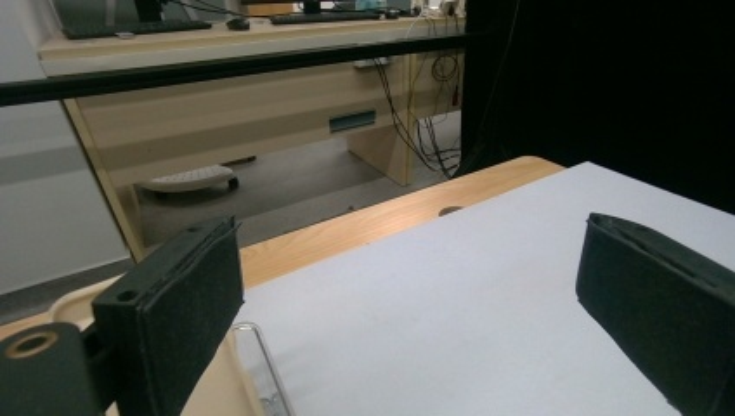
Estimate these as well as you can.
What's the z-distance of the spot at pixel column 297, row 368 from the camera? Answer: approx. 0.28 m
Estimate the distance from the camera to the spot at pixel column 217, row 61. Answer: approx. 0.92 m
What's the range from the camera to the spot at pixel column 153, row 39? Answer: approx. 1.15 m
